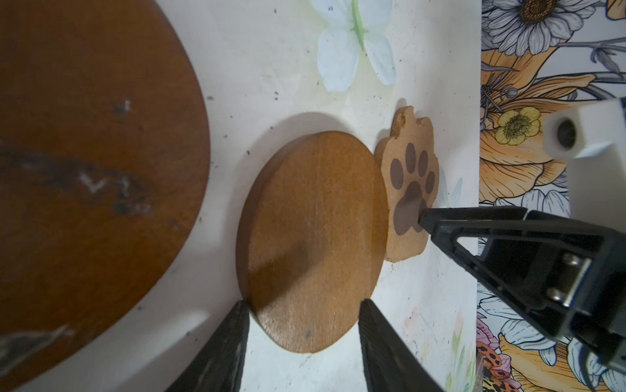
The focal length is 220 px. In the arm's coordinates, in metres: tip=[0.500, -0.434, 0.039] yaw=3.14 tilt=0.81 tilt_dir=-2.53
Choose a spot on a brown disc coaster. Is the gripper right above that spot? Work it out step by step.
Brown disc coaster: at (315, 220)
Going straight down, the gripper lands at: (289, 306)
Offset right in the image: about 0.015 m
Offset up in the image: about 0.036 m
Image right, in the arm's axes = (cos(yaw), sin(yaw)) = (cos(3.14), sin(3.14)) = (-1.000, 0.002)
Image up, in the arm's axes = (-sin(yaw), cos(yaw)) = (-0.002, -1.000)
Move = offset right * image right + offset up * image up = 0.015 * (-1.000, 0.002) + 0.036 * (-0.002, -1.000) = (-0.015, -0.036) m
Goal = tip + move = (0.500, -0.434) + (-0.015, -0.036) = (0.485, -0.470) m
Distance to move = sqrt((-0.015)^2 + (-0.036)^2) = 0.039 m
Lined up (within 0.02 m)? 0.039 >= 0.02, so no
